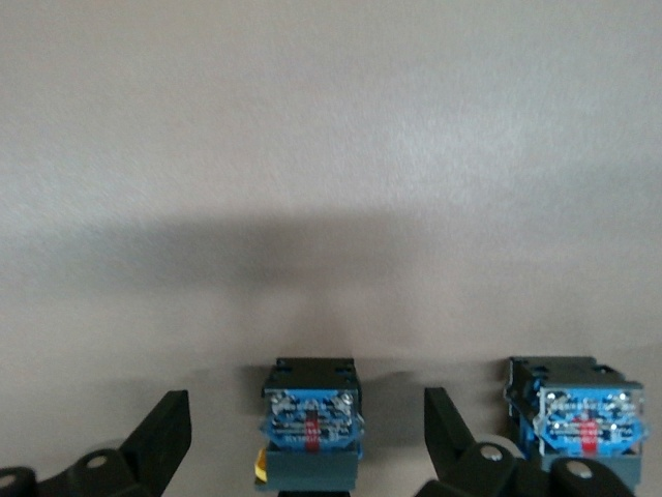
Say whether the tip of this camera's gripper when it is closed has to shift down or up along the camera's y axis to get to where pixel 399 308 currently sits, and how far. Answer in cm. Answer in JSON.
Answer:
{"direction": "up", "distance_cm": 3.7}

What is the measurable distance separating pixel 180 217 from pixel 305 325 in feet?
0.214

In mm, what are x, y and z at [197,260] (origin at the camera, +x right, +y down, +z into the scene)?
(-54, 4, 159)

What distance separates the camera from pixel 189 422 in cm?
14.9

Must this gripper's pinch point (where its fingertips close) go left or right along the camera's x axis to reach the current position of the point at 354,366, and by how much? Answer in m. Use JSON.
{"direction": "right", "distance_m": 0.019}

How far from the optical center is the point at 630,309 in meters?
0.152

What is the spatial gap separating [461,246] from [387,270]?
0.030 metres

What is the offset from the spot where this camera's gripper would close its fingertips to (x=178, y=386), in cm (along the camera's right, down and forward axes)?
(-5.4, -0.3, 0.3)

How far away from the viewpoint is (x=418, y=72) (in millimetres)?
146

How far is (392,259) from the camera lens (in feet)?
0.508

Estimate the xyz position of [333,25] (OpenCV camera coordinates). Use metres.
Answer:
(0.000, -0.082, 0.145)

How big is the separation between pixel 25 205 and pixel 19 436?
10.1cm

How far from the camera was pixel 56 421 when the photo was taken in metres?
0.172

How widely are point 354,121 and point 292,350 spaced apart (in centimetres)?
9.3

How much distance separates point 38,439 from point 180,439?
0.084 m

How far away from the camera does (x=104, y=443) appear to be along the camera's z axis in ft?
0.560

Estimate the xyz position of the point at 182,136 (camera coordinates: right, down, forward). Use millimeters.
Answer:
(-58, -44, 153)

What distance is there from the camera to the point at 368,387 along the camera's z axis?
0.531 ft

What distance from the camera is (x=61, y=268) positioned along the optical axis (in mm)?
163

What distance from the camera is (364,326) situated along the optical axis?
159 mm

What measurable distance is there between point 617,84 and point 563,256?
6.4 centimetres

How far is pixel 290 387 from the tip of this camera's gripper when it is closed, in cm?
2.8
